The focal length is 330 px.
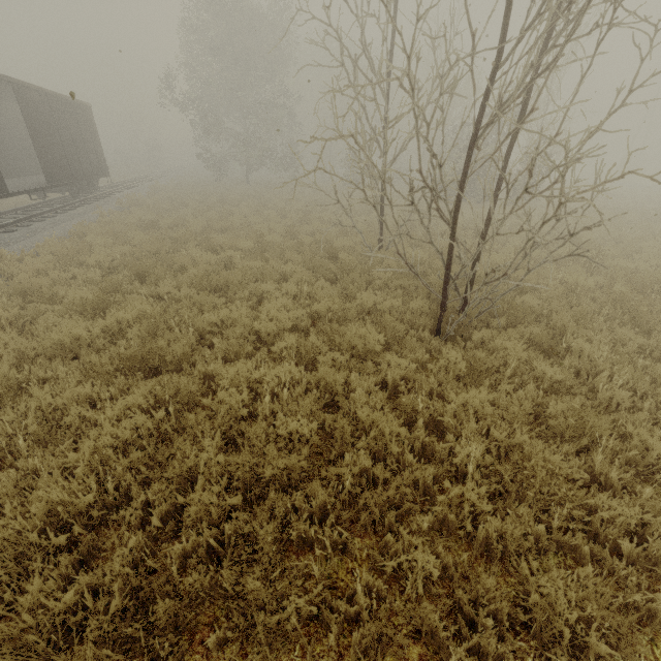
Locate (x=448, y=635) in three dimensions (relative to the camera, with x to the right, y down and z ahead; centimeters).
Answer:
(83, 215, 233)

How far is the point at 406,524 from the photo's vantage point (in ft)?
10.4

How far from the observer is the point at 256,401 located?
4816 mm

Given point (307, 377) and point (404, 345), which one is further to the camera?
point (404, 345)

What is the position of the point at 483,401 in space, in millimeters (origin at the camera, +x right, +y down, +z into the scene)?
(1960, 904, 4223)

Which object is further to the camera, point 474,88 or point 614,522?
point 474,88

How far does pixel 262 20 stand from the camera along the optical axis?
952 inches

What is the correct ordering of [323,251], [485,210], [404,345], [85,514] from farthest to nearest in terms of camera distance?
[485,210], [323,251], [404,345], [85,514]

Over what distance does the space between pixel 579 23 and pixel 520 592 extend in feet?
18.8

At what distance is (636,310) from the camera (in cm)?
666

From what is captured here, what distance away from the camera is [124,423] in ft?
11.9

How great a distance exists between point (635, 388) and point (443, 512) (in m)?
3.88

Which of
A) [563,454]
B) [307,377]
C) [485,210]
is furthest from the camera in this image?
[485,210]

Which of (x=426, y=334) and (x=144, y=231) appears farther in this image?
(x=144, y=231)

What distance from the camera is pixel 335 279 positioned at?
908 cm

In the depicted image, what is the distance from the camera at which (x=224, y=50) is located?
21797 millimetres

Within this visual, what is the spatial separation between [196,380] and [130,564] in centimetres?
223

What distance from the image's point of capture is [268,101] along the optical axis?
24.7 meters

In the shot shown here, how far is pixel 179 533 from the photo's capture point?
292 cm

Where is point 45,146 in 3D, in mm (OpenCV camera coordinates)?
(-11690, -7574, 13578)

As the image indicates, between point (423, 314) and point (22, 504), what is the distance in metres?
6.32

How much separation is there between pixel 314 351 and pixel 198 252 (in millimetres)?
6615

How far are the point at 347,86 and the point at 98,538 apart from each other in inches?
239
